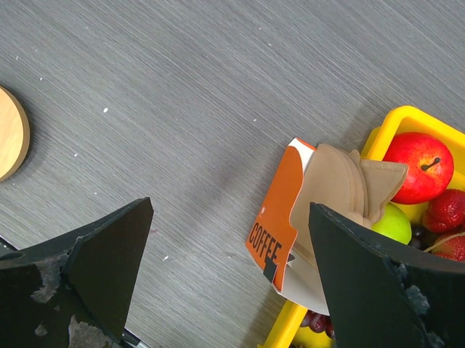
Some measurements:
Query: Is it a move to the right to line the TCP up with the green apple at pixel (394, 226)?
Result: yes
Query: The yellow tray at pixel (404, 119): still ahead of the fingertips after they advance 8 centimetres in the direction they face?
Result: yes
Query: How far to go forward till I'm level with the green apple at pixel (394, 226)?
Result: approx. 5.7 centimetres
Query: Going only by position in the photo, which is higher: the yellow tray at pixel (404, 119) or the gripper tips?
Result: the yellow tray at pixel (404, 119)
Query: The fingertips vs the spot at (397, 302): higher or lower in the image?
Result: higher
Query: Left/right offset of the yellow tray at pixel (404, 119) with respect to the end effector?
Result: 17.4 centimetres to the right
